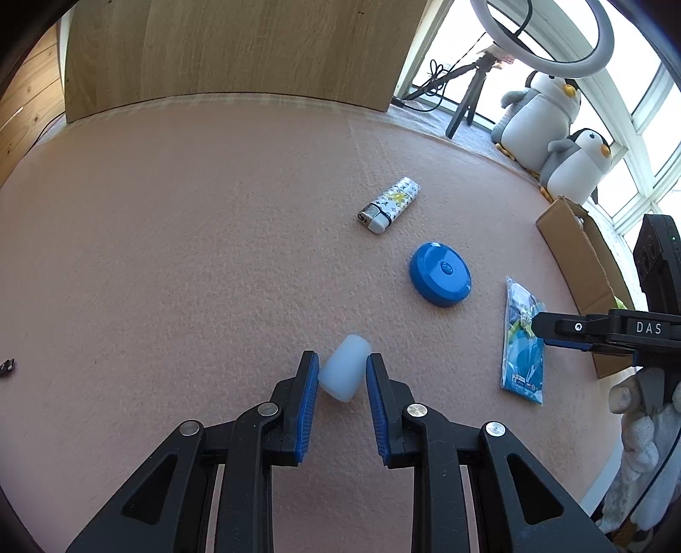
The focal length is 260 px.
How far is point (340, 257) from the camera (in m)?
0.17
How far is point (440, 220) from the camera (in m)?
0.23
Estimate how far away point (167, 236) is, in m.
0.14
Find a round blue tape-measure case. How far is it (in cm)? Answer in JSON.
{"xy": [440, 280], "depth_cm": 17.1}
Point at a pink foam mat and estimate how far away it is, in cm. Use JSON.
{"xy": [191, 255], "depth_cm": 14.4}
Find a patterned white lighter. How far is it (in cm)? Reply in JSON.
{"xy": [390, 204], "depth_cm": 19.9}
